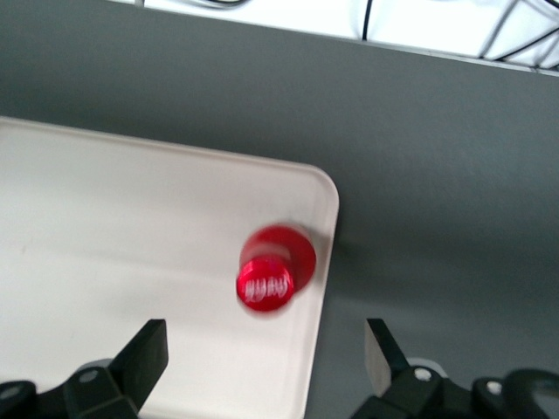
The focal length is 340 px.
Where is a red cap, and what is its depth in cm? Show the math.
Position in the image: (264, 285)
Edge pixels: (251, 258), (277, 309)
Size in the image = sqrt((277 - 251)^2 + (309 - 258)^2) = 57 px
Physical size ≈ 2.6 cm
Depth = focal length * physical size / size in the image = 340 * 2.6 / 57 = 15.5 cm
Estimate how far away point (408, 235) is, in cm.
33.0
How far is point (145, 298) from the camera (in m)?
0.336
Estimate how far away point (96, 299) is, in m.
0.337
